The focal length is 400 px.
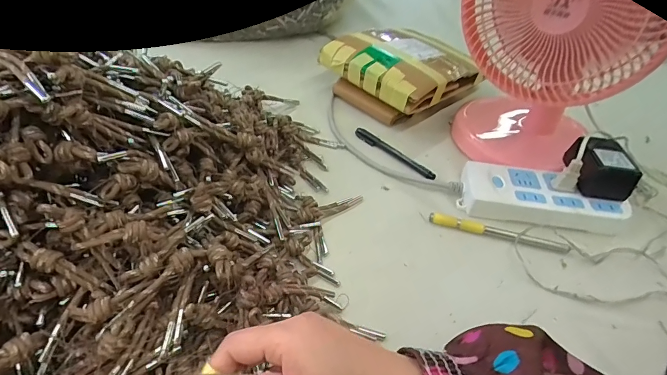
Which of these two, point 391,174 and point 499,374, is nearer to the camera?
point 499,374

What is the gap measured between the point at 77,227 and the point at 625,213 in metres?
0.549

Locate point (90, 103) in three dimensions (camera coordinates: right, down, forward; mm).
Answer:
(-201, -69, 330)

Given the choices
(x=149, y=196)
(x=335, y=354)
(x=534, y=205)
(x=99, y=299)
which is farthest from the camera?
(x=534, y=205)

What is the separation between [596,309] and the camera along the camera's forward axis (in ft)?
1.227

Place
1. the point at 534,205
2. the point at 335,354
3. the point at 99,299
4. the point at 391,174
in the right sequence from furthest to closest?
1. the point at 391,174
2. the point at 534,205
3. the point at 99,299
4. the point at 335,354

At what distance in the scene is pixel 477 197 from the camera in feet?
1.513

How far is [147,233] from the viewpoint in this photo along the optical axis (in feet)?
0.970

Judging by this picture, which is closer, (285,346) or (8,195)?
(285,346)

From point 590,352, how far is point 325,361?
0.279 metres

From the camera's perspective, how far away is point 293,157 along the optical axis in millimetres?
504

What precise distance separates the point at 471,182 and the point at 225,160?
28.5cm

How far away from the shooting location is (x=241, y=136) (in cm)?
40.7

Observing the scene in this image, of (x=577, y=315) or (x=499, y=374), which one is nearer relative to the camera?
(x=499, y=374)

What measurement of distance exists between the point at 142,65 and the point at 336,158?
0.820ft

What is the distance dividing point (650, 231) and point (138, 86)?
0.570 metres

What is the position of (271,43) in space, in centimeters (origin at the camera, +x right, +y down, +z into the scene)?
(-12.3, -28.7, 79.7)

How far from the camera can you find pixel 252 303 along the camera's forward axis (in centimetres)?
31.0

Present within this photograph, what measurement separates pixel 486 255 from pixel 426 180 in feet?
0.399

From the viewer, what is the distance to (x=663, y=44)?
1.360 ft

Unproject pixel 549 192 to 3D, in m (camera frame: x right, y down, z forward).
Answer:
(0.254, 0.006, 0.470)

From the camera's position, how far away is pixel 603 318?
0.369 m

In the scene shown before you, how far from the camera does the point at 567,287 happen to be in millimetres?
396
